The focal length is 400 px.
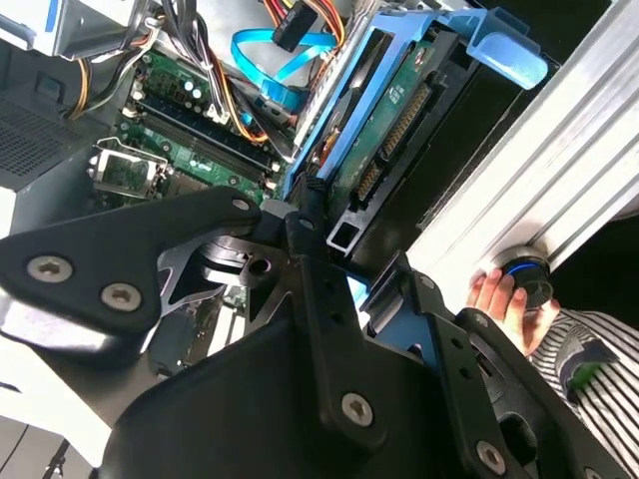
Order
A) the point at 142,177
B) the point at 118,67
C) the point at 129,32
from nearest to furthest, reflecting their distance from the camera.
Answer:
the point at 129,32 → the point at 118,67 → the point at 142,177

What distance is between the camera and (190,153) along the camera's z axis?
40.6cm

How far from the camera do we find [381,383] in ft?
0.257

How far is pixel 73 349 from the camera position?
2.49 inches

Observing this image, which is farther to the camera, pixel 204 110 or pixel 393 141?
pixel 204 110

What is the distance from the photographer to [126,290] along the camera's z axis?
0.225 ft

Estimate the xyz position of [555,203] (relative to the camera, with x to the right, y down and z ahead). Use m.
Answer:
(0.276, -0.040, 0.456)

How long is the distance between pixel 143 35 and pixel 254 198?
181 mm

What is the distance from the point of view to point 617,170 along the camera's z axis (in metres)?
0.434

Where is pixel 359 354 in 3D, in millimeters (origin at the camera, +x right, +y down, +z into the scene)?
(8, 22, 74)

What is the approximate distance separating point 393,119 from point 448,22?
0.105ft

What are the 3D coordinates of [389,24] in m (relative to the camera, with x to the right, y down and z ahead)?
(0.031, -0.091, 0.168)

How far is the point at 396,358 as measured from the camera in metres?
0.087

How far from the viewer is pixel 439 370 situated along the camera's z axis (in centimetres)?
8.3

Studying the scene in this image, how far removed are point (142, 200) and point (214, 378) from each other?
41.4 centimetres

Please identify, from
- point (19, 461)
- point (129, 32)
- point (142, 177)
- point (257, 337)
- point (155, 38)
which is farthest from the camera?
point (19, 461)

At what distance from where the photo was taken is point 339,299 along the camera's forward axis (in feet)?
0.286

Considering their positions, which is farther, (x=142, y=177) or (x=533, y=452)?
(x=142, y=177)

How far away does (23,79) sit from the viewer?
37.6 cm

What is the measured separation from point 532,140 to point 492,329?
37.2cm

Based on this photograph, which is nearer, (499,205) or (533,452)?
(533,452)

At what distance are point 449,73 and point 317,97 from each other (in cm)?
16.9

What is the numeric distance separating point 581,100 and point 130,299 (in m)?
0.467
